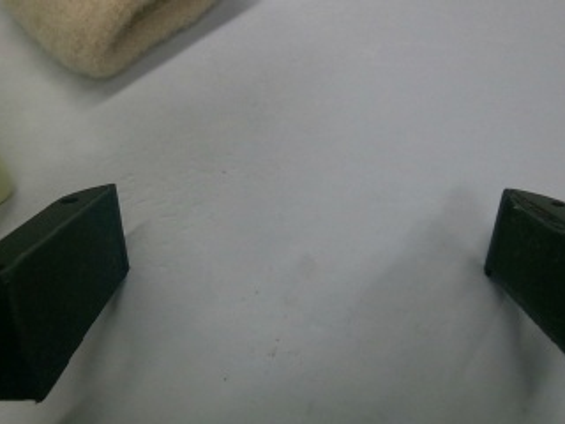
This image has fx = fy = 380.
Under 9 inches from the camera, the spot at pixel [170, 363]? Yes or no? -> Yes.
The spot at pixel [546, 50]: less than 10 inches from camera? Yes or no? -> Yes.
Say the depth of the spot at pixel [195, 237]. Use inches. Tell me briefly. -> 4.0 inches, roughly.
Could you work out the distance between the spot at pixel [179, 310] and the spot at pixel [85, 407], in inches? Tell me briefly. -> Roughly 1.1 inches in a straight line.
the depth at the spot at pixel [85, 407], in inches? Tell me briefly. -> Roughly 3.3 inches.
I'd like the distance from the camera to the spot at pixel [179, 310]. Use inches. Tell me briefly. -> It's about 3.7 inches away.
